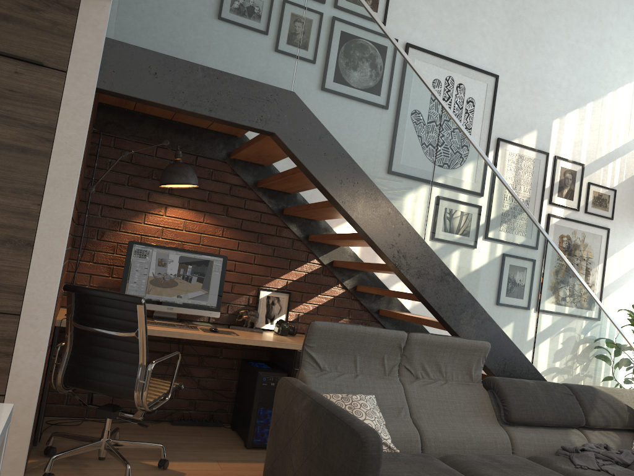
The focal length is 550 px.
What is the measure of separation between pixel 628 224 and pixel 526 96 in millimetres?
1897

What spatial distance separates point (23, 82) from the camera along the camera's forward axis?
2.52 m

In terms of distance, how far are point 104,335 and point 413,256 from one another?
189 centimetres

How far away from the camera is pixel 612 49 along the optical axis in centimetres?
591

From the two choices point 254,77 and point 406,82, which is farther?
point 406,82

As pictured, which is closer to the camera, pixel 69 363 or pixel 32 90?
pixel 32 90

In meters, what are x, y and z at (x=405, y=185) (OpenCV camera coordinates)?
(0.57, -0.34, 3.54)

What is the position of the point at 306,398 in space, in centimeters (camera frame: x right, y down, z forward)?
(-5, 79, 270)

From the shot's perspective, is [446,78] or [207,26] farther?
[446,78]

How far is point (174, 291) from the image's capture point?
3.93 m

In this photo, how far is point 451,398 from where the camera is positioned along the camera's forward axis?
11.0 feet

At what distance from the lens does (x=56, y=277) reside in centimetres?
257

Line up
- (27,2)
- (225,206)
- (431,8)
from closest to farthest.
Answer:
(27,2), (225,206), (431,8)

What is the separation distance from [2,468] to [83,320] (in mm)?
770

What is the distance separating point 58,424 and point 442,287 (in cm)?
269

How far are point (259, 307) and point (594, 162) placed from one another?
392cm

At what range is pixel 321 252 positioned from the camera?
15.0 feet

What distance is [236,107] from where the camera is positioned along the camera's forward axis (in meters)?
3.07

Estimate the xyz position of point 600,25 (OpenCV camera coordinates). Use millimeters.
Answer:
(3017, -2259, 5848)

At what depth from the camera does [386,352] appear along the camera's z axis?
3299mm

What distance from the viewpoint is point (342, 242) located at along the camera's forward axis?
4.16 meters

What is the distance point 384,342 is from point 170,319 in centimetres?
167

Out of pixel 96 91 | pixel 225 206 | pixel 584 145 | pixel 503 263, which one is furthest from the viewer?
pixel 584 145
